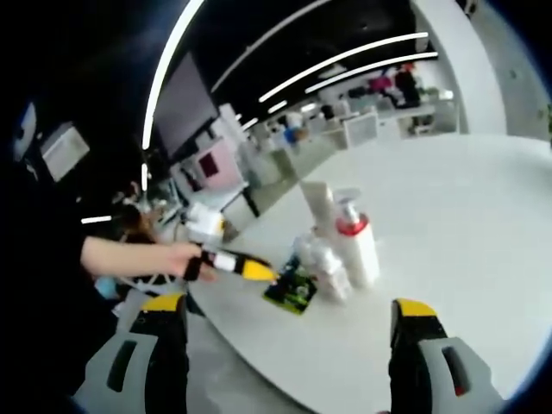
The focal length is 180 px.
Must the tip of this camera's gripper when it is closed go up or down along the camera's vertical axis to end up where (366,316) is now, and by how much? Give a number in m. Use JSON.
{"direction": "down", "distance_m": 0.093}

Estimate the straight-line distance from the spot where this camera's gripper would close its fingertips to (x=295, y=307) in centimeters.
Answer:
20.4

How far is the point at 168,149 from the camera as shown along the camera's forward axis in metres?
0.805

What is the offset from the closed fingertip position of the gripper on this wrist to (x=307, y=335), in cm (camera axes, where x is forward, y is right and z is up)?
(11.3, 2.0, -13.1)

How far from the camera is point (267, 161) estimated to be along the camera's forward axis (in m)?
3.561

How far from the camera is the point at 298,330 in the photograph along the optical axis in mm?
255

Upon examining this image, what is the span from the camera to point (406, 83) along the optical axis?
98.85 inches

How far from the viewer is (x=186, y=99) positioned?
1.764 feet

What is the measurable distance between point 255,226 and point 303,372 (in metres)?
0.556

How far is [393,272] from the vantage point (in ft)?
0.869

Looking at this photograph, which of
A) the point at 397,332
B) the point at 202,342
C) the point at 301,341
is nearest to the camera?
the point at 397,332

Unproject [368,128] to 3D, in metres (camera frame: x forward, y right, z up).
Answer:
(1.617, 0.850, 0.912)

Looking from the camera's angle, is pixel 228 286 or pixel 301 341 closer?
pixel 301 341

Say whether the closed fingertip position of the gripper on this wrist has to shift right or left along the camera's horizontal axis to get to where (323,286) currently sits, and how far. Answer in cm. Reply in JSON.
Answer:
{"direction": "right", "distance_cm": 4.6}

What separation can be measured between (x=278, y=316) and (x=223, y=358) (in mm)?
145

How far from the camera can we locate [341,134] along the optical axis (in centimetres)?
238.4

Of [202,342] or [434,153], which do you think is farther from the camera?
[434,153]

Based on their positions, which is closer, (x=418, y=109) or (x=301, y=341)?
(x=301, y=341)

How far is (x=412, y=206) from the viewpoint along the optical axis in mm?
375

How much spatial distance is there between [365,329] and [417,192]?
0.389 meters

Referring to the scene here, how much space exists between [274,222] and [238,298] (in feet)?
1.056

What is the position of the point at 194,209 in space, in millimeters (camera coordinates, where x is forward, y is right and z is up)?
(300, -166, 13)

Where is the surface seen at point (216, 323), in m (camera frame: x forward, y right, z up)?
(0.336, -0.156, -0.236)

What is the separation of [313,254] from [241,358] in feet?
0.796

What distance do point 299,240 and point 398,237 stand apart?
0.217 meters

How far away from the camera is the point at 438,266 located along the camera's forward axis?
219 millimetres

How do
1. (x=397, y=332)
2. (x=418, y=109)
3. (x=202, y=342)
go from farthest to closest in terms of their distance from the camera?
(x=418, y=109) > (x=202, y=342) > (x=397, y=332)
